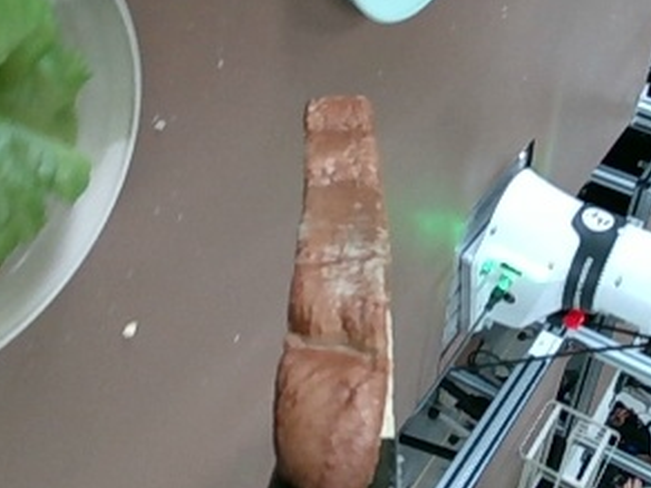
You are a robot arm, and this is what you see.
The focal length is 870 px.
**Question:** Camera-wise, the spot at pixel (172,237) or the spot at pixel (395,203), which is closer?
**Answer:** The spot at pixel (172,237)

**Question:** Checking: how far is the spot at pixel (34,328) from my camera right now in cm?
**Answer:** 44.0 cm

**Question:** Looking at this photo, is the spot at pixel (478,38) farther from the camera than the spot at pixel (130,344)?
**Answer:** Yes

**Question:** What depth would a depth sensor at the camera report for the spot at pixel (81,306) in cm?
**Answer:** 46.3 cm

